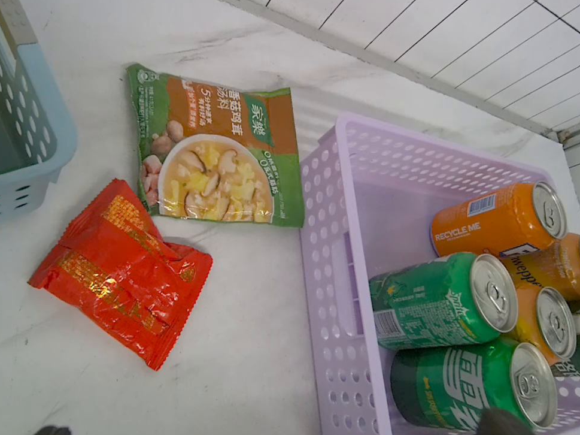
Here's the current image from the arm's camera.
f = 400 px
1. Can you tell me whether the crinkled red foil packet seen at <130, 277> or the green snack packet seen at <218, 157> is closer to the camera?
It looks like the crinkled red foil packet is nearer.
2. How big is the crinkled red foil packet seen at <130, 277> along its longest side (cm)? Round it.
My estimate is 10 centimeters.
